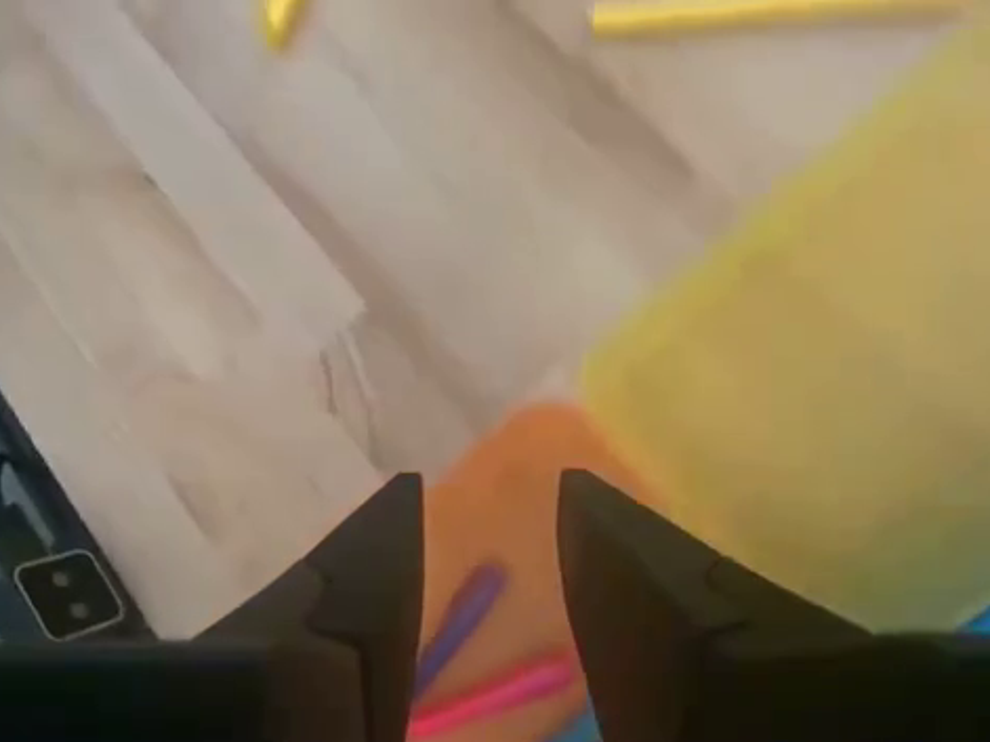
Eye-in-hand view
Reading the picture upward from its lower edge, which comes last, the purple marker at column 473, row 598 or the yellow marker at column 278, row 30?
the yellow marker
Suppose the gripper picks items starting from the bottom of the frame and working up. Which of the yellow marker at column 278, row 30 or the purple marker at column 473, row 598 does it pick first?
the purple marker
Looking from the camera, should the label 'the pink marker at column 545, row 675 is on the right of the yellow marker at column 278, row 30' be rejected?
no
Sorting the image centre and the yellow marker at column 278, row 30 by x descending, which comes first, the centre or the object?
the centre
